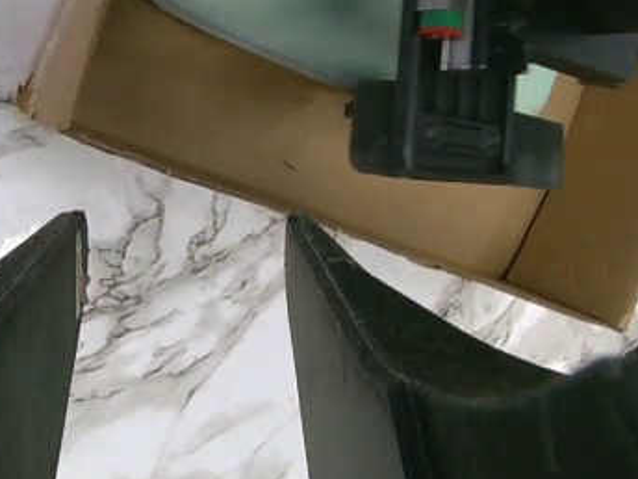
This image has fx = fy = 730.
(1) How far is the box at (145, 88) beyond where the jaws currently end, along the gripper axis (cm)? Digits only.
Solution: 10.4
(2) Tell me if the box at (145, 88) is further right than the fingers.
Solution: No.
